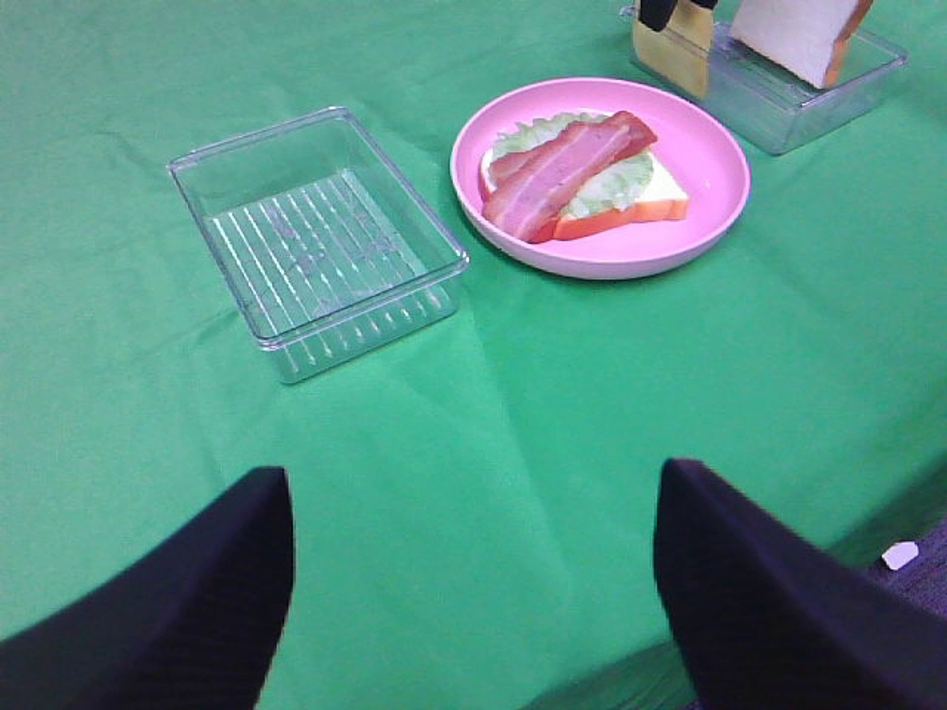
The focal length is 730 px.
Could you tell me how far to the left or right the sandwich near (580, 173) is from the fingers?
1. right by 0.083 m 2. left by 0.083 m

1.

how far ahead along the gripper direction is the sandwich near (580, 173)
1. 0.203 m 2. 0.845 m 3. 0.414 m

3.

